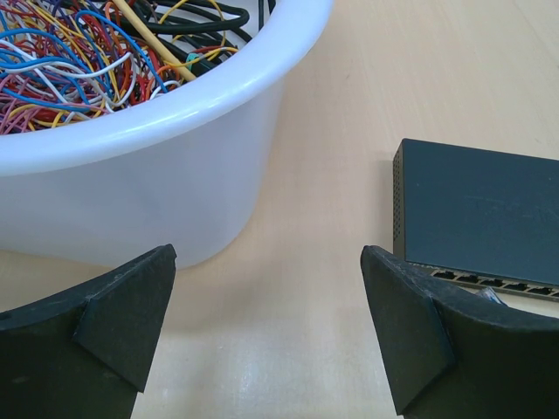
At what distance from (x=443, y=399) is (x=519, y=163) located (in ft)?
0.715

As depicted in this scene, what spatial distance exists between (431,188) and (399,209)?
25 mm

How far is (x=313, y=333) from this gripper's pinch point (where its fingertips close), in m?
0.078

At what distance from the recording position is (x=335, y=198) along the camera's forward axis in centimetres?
24.7

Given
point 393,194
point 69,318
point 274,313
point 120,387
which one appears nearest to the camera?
point 69,318

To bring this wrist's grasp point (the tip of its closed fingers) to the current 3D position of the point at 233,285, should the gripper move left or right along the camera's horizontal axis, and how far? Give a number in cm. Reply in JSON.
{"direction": "left", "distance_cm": 2.4}

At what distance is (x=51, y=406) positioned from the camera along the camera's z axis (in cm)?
7.4

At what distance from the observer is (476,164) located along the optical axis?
0.235 meters

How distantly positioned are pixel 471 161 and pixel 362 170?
0.244 ft

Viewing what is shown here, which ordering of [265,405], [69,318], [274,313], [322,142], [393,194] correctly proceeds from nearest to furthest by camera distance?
1. [69,318]
2. [265,405]
3. [274,313]
4. [393,194]
5. [322,142]

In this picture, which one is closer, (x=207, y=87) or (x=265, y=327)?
(x=207, y=87)

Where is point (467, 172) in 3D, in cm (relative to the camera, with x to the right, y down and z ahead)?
(12.7, -2.9, 23.1)

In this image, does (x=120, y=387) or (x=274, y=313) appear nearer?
(x=120, y=387)

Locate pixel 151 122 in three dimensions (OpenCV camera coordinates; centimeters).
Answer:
(-3.9, -2.8, 10.2)

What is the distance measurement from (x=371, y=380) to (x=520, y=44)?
367 millimetres

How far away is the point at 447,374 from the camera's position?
7.6 centimetres

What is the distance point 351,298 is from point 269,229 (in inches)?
2.75

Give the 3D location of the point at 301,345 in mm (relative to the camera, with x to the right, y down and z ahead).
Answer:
(11, 75, 197)

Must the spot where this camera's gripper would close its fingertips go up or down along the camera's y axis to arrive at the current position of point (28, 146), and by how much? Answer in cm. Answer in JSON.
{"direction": "up", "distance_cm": 3.6}

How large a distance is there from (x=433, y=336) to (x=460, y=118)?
264 mm

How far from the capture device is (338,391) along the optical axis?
0.607 ft

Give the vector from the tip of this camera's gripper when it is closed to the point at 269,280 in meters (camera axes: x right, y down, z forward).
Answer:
(-0.002, 0.025, 0.066)

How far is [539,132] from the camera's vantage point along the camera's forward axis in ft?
0.934

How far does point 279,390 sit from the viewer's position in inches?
7.27

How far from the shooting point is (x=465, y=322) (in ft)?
0.223

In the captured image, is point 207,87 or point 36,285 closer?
point 207,87

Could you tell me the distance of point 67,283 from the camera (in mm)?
210
